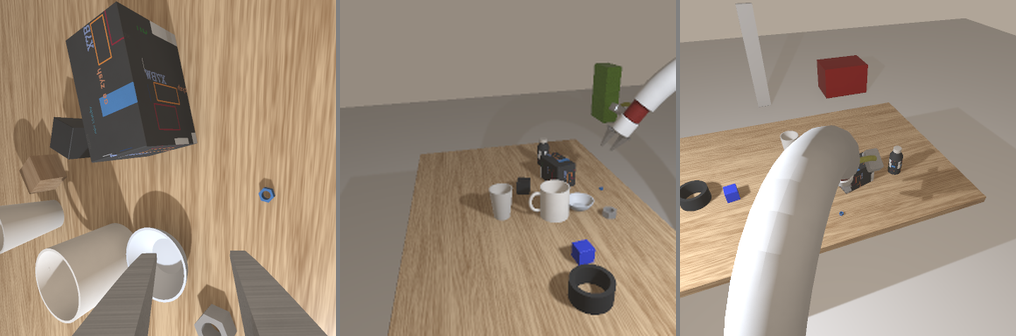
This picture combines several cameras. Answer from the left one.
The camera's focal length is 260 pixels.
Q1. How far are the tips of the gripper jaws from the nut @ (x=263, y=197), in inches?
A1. 5.9

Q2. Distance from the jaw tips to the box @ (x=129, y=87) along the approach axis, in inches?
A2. 4.9

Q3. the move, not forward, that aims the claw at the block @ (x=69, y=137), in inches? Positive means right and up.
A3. [-6.2, 0.2]

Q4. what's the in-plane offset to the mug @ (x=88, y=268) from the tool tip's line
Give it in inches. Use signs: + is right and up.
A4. [-4.4, -4.7]

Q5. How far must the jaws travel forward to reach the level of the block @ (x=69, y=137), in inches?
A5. 9.0

